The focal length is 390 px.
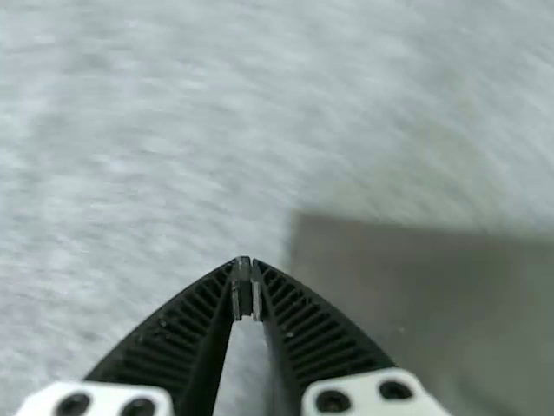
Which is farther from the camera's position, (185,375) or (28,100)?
(28,100)

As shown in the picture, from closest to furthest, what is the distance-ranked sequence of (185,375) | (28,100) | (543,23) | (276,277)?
(185,375), (276,277), (28,100), (543,23)

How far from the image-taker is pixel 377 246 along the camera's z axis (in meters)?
0.204

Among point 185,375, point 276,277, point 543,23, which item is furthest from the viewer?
point 543,23

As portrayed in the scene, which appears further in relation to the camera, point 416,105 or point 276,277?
point 416,105

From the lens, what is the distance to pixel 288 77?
188 mm

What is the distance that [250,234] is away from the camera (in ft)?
0.636

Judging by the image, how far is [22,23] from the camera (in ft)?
0.556

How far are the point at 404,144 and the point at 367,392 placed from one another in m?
0.150

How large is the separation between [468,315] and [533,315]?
3.9 cm

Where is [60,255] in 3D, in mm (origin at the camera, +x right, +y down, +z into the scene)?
(-101, 22, 182)

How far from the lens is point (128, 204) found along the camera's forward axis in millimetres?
184

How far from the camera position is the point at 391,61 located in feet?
0.636

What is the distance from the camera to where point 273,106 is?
0.618 ft

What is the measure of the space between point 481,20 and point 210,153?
0.149 meters

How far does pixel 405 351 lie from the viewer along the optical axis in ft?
0.701

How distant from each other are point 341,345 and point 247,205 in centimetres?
11.2

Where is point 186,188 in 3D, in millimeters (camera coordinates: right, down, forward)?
(-43, -9, 187)

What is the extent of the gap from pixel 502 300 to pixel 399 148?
0.102 metres

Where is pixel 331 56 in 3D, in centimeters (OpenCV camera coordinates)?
(2.6, -7.2, 19.0)

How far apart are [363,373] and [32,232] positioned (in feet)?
0.542

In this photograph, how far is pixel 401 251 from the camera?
0.207 metres
